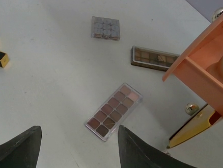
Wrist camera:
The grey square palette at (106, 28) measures 7 cm across.
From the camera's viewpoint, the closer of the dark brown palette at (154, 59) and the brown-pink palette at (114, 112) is the brown-pink palette.
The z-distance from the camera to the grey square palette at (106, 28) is 49 cm.
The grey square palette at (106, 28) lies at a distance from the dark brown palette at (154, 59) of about 14 cm.
